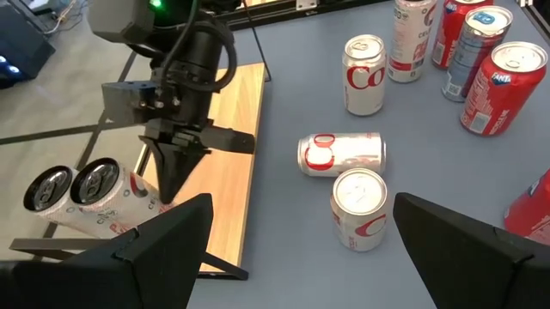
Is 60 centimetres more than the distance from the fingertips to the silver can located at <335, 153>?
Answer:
Yes
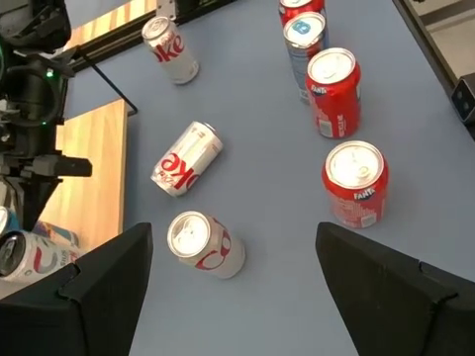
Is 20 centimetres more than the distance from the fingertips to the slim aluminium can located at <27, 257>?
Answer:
No
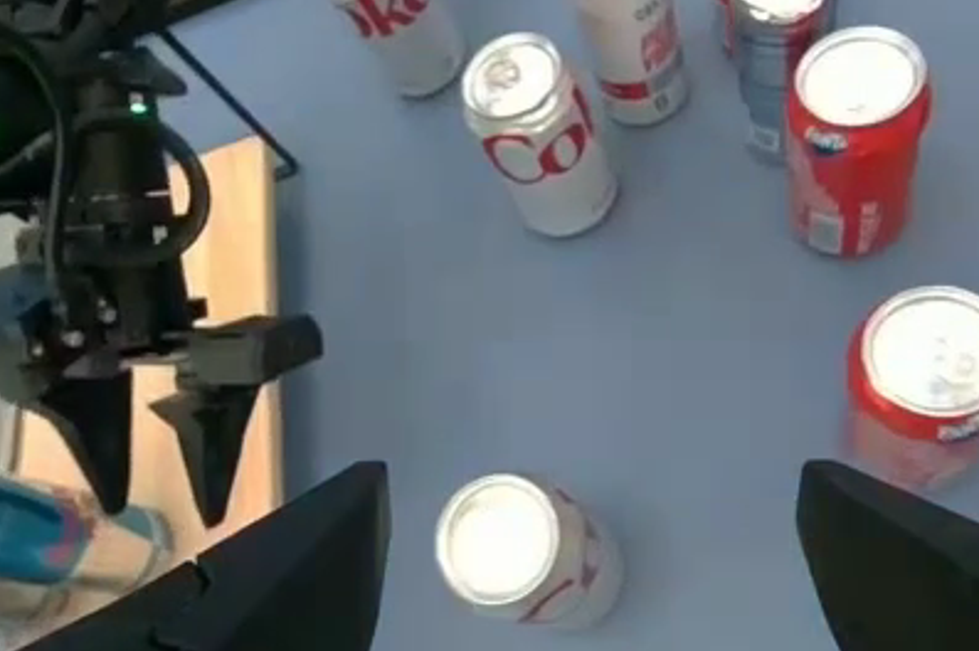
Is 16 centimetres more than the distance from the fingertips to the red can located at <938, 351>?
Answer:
No
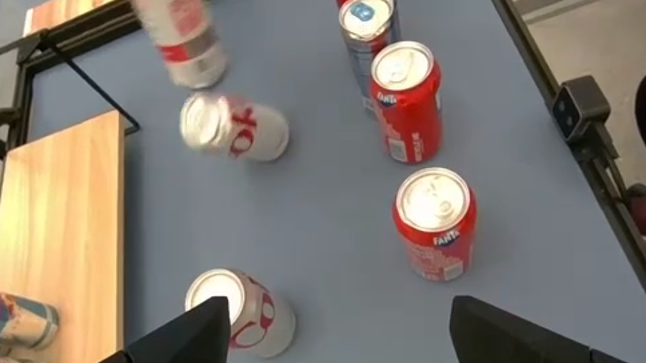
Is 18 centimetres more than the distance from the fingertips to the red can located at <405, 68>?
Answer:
No
